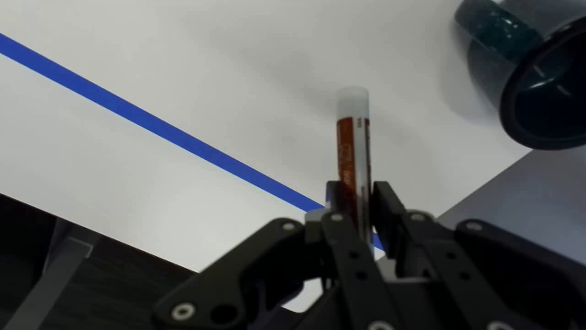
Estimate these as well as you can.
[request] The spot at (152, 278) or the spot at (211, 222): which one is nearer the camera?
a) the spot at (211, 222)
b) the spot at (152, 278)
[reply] a
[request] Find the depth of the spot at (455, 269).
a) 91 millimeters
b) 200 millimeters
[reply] a
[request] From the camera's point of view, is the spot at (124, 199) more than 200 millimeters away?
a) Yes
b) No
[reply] a
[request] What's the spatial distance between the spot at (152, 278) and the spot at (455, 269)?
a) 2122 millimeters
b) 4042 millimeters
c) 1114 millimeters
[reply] a
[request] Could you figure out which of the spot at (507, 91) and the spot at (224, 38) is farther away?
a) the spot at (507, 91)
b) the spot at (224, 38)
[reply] b
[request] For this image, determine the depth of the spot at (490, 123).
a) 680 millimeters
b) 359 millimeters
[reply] b
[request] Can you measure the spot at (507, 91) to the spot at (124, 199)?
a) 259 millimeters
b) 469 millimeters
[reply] b
